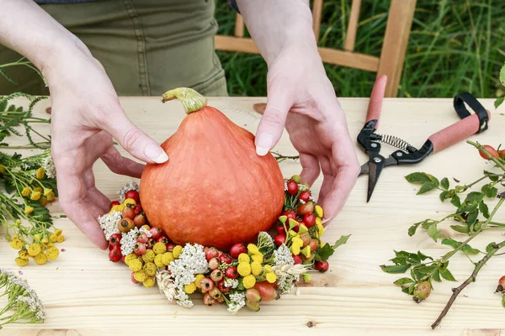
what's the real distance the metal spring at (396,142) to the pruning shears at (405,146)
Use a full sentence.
The distance of the metal spring at (396,142) from the pruning shears at (405,146) is about 10 mm.
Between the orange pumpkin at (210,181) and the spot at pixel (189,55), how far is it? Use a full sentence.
A straight line from the spot at pixel (189,55) to the orange pumpkin at (210,181) would be 386 mm long.
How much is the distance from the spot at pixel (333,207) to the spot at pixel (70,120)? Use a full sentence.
The straight-line distance between the spot at pixel (333,207) and the spot at pixel (70,120) is 224 mm.
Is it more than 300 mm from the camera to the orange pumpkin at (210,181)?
yep
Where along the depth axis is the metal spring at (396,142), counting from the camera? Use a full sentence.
The scene depth at the metal spring at (396,142) is 803 mm.
